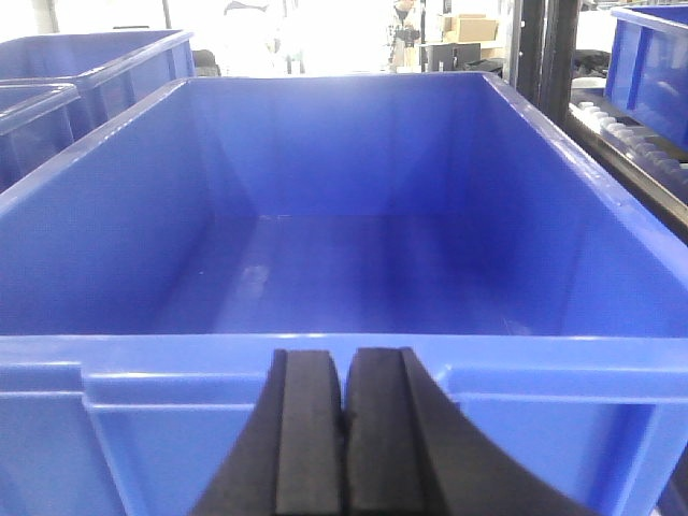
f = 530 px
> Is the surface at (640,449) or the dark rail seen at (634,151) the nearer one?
The surface at (640,449), I think.
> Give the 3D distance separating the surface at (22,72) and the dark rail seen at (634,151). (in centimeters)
approx 108.3 centimeters
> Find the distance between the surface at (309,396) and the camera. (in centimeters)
Looks like 9.2 centimeters.
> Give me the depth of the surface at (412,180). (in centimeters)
About 63.5 centimeters.
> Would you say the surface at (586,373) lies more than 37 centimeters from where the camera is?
No.
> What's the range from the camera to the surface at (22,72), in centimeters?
100.8 centimeters, roughly.
